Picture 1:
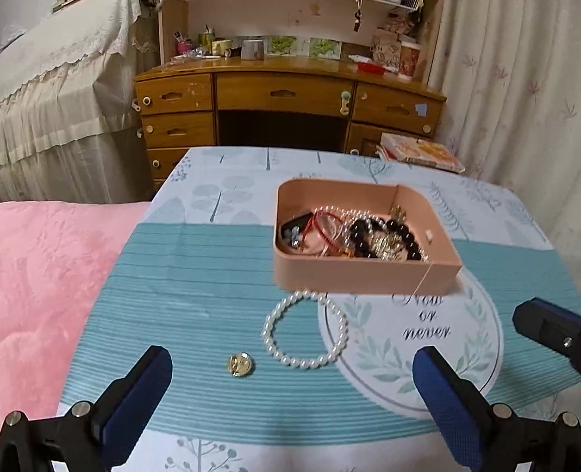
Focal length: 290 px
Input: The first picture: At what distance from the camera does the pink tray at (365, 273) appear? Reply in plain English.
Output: 9.5 inches.
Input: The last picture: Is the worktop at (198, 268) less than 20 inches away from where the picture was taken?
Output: yes
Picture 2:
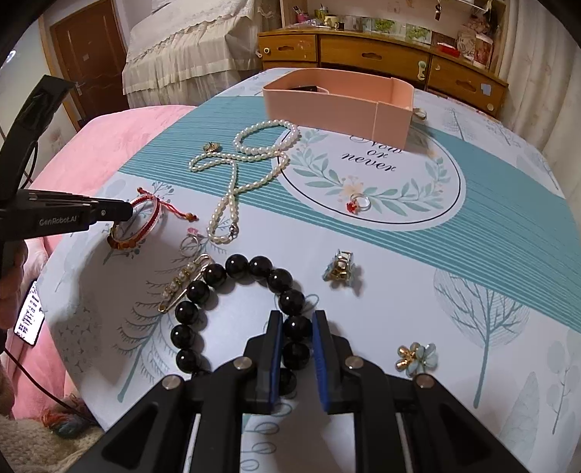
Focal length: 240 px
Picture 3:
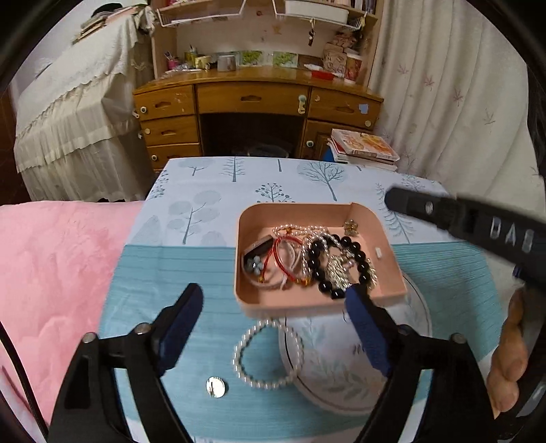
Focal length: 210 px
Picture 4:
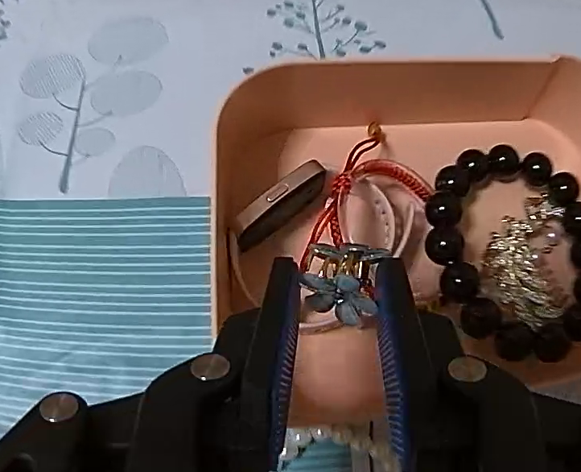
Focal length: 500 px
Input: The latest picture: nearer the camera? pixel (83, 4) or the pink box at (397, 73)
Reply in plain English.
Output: The pink box at (397, 73) is nearer.
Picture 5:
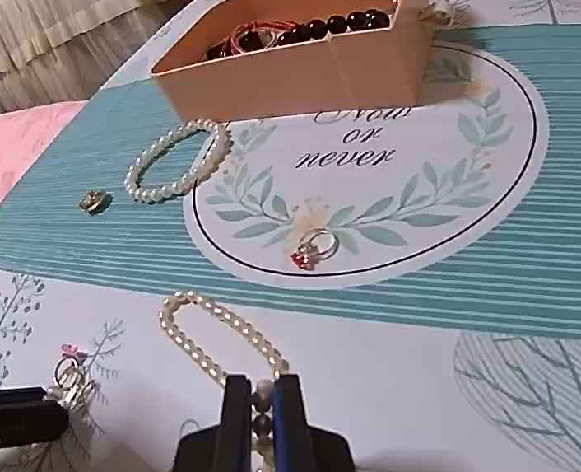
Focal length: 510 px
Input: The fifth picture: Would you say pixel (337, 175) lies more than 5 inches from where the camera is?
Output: yes
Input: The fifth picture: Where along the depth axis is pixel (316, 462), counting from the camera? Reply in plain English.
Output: 3.5 inches.
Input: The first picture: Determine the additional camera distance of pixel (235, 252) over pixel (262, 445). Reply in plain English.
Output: 5.4 inches more distance.
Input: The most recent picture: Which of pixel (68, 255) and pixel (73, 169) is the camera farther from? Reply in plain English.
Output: Pixel (73, 169) is farther.
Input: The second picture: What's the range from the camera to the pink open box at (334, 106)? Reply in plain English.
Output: 8.7 inches.
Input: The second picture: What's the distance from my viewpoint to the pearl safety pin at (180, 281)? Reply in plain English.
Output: Depth: 5.9 inches.
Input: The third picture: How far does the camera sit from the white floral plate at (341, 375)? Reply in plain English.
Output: 6.7 inches from the camera.
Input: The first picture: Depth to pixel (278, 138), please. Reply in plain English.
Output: Around 52.7 inches.
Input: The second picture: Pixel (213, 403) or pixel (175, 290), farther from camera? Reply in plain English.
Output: Pixel (175, 290) sits farther back.
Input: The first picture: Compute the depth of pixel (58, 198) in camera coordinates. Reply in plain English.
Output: It's 43.6 inches away.
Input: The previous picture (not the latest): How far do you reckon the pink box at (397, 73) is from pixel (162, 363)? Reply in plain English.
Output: It's about 5.7 inches.
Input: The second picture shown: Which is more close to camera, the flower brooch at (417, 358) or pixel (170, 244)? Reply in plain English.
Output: Pretty sure it's the flower brooch at (417, 358).
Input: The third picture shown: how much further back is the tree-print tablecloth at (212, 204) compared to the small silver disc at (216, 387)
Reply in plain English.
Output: Roughly 6.0 inches farther from the camera.
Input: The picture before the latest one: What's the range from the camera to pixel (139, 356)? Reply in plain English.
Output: Pixel (139, 356) sits about 7.2 inches away.
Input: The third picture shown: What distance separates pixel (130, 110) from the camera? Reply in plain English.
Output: Around 30.6 inches.
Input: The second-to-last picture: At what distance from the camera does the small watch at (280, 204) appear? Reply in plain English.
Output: Maybe 7.1 inches.
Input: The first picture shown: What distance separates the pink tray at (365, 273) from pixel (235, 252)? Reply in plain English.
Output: Just about 5.3 inches.
